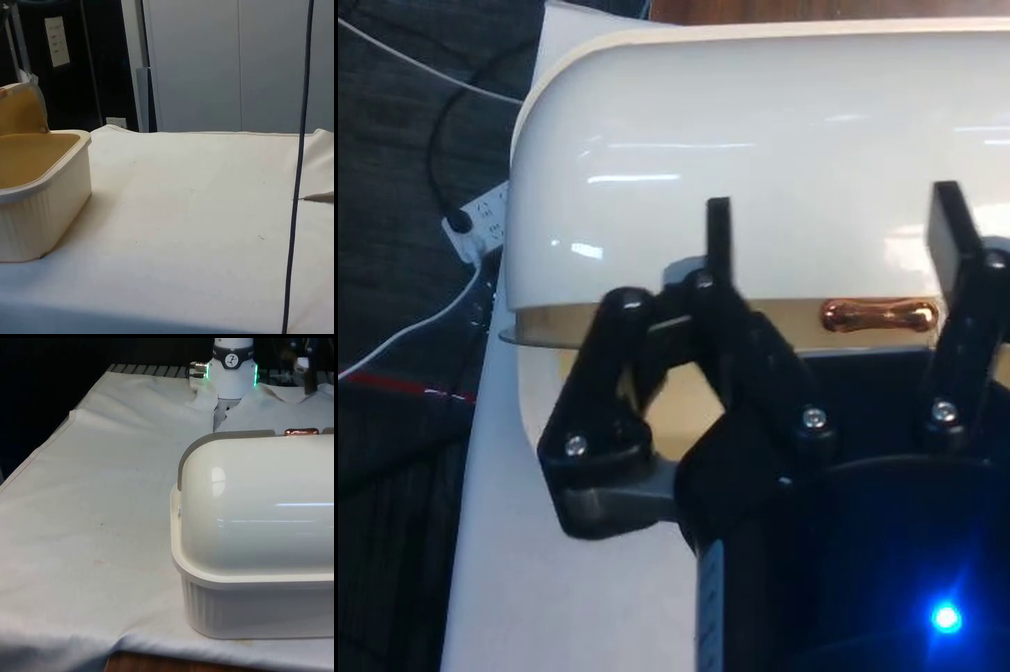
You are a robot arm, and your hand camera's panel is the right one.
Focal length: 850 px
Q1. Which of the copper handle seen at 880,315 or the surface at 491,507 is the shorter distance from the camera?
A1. Of the copper handle seen at 880,315 and the surface at 491,507, the camera is closer to the copper handle seen at 880,315.

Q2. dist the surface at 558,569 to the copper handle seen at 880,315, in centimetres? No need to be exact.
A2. distance from the surface at 558,569 to the copper handle seen at 880,315 is roughly 39 cm

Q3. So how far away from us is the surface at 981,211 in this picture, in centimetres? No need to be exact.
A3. In camera coordinates, the surface at 981,211 has a depth of 32 cm.

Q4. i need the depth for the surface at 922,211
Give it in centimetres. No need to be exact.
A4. The distance between the lens and the surface at 922,211 is 32 cm.

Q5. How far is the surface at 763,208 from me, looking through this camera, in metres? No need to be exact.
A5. From the lens, the surface at 763,208 is about 0.33 m away.

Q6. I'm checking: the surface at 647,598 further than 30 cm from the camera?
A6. yep

